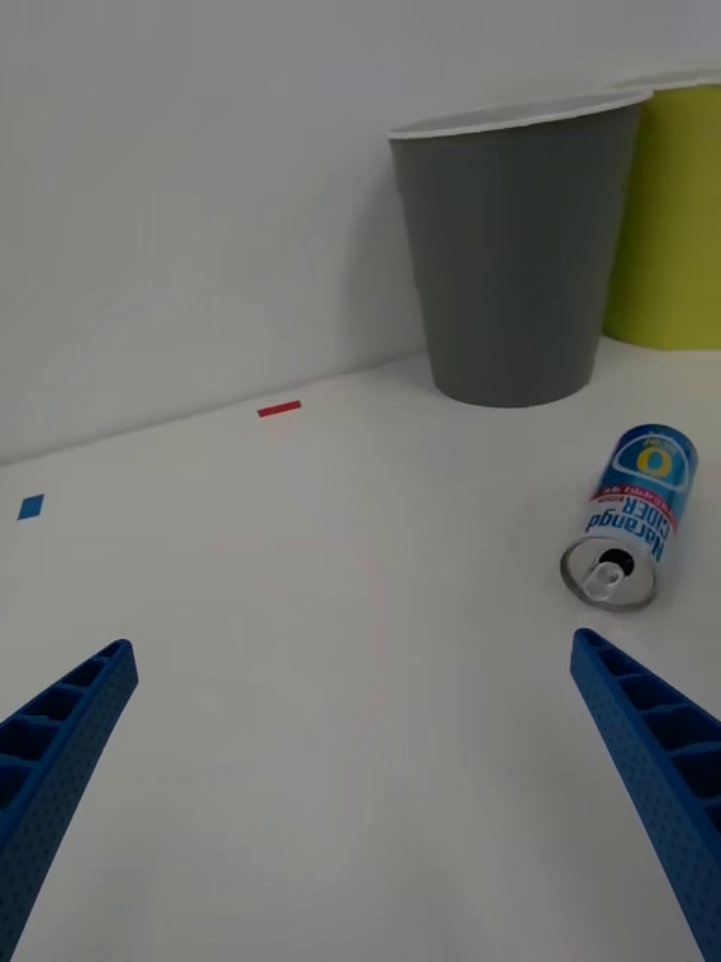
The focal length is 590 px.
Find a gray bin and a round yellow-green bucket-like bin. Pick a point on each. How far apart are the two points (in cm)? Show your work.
Gray bin: pixel (514, 242), depth ≈ 45.1 cm
Round yellow-green bucket-like bin: pixel (667, 272), depth ≈ 55.9 cm
Gap across the image ≈ 17.6 cm
Depth gap = 55.9 - 45.1 = 10.8 cm
Straight-line distance = √(gap across the image² + depth gap²) = √(17.6² + 10.8²) = 20.6 cm
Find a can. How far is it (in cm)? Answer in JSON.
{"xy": [630, 529], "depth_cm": 30.8}
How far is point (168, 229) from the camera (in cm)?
53.6
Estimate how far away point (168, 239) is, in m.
0.54
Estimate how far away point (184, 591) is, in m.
0.40
